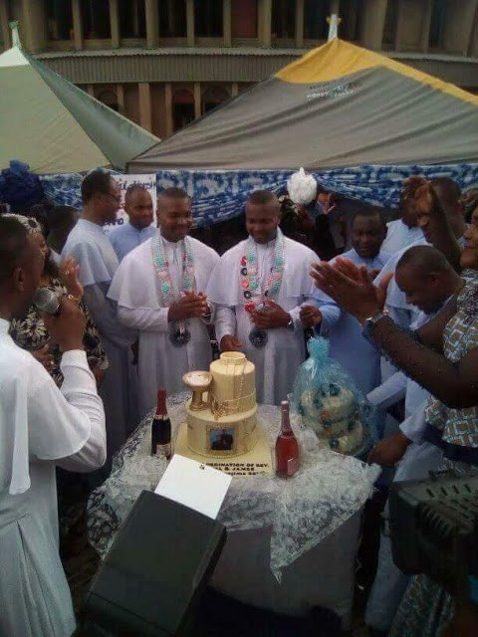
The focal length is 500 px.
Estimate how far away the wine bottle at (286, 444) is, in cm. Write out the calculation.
Endpoints: (284, 400), (288, 478)
True span ≈ 36.4 cm
Span in pixels = √((288 - 284)² + (478 - 400)²) = 78 px
Distance = focal length · true span / span in pixels = 500 · 36.4 / 78 = 233.3 cm
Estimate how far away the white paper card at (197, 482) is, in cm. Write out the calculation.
Endpoints: (164, 472), (224, 499)
True span ≈ 21.0 cm
Span in pixels = √((224 - 164)² + (499 - 472)²) = 66 px
Distance = focal length · true span / span in pixels = 500 · 21.0 / 66 = 159.1 cm
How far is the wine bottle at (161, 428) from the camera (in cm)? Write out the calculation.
Endpoints: (163, 389), (160, 455)
True span ≈ 32.8 cm
Span in pixels = √((163 - 160)² + (455 - 389)²) = 66 px
Distance = focal length · true span / span in pixels = 500 · 32.8 / 66 = 248.5 cm
